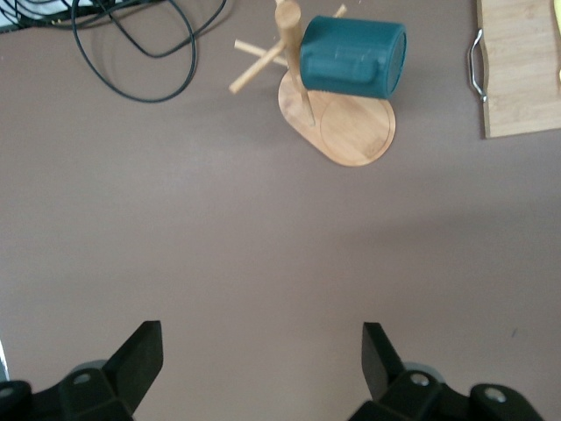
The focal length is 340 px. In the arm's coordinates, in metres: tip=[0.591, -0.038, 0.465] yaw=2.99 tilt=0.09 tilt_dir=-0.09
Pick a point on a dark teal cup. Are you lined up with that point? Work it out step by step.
Dark teal cup: pixel (349, 56)
Spot straight below the gripper: (301, 223)
Offset right in the picture ≈ 0.063 m
Offset up in the picture ≈ 0.205 m
Picture right, in the arm's axes = (cos(yaw), sin(yaw)) = (cos(2.99), sin(2.99)) = (-0.989, 0.151)
Picture up, in the arm's axes = (-sin(yaw), cos(yaw)) = (-0.151, -0.989)
Move = offset right × picture right + offset up × picture up = 0.063 × (-0.989, 0.151) + 0.205 × (-0.151, -0.989) = (-0.093, -0.193) m
Goal = tip + move = (0.591, -0.038) + (-0.093, -0.193) = (0.498, -0.231) m
Length of the move = √((-0.093)² + (-0.193)²) = 0.214 m
Lined up (within 0.02 m)? 0.214 ≥ 0.02, so no
